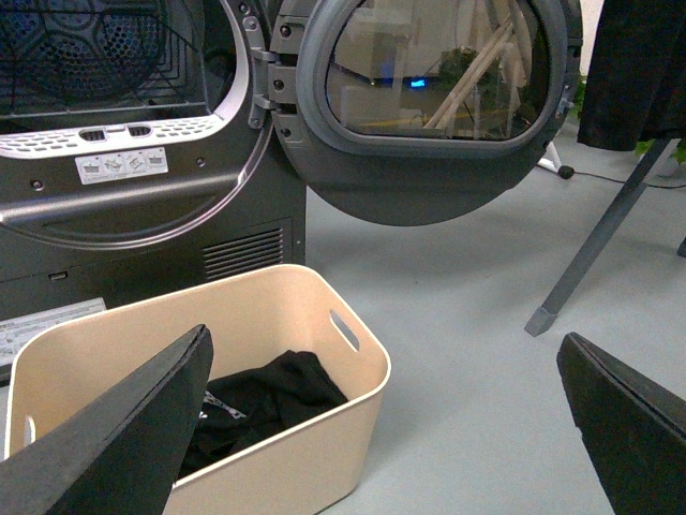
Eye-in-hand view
- How much distance lies between the spot at (61, 274) and the hamper near (323, 430), point to point?
- Approx. 49.8 cm.
- Give me the range from the camera to the hamper near (323, 430).
- Approx. 41.5 cm.
- how far away is the spot at (27, 312) from the camera in this shot
- Approx. 64.9 cm.
- Any idea how far the spot at (269, 158) is from the spot at (250, 72)?
- Approx. 14.0 cm.
- Which has the larger depth value, the spot at (204, 347) or the spot at (61, 274)?
- The spot at (61, 274).
- what depth is the spot at (250, 72) at
- Approx. 65.6 cm.
- Farther one, the spot at (114, 168) or the spot at (269, 158)?
- The spot at (269, 158).
- the camera and the spot at (27, 282) less than 42 cm apart?
- No.
